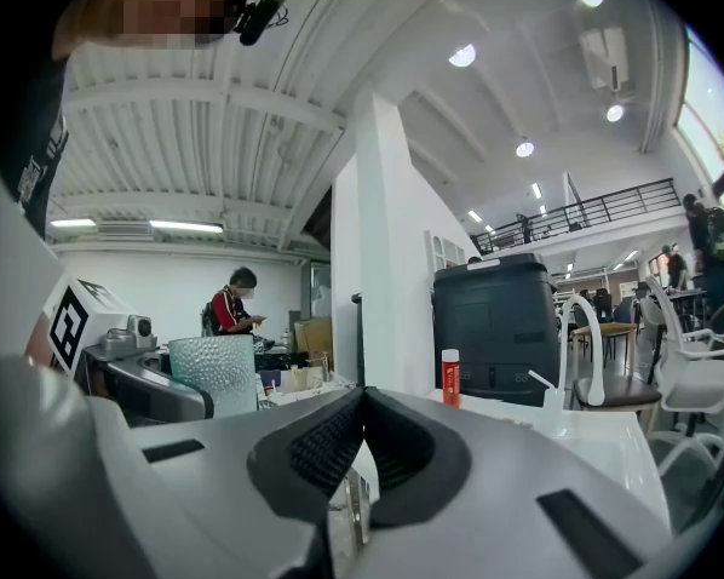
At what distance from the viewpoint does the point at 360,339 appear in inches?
59.01

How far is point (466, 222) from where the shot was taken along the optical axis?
18.306ft

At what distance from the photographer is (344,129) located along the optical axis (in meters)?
1.254

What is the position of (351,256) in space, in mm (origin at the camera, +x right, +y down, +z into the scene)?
(-98, -315, 1713)

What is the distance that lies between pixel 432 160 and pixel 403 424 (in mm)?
6087

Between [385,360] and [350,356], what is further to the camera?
[350,356]

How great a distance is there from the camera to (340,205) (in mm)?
1747

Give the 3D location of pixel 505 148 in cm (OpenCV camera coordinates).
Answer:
(402.2, -406.7, 361.5)

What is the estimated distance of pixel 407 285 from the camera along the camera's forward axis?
70.2cm

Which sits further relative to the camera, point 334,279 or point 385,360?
point 334,279

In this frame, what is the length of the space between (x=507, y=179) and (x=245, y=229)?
6.945 m

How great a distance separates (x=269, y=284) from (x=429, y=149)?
5.220 meters

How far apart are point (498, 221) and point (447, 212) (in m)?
3.537

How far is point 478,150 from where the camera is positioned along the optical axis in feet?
12.815

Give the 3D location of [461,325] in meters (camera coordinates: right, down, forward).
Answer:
(0.429, 0.152, 0.715)

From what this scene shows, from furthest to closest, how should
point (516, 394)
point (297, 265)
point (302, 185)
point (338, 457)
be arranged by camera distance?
point (297, 265)
point (302, 185)
point (516, 394)
point (338, 457)

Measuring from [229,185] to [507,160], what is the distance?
6.717m

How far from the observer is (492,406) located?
459mm

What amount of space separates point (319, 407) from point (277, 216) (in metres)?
3.112

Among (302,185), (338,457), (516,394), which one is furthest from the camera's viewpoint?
(302,185)

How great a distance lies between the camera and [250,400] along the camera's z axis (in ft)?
0.417

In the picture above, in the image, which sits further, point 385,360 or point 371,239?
point 371,239

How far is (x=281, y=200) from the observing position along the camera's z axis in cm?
249.4
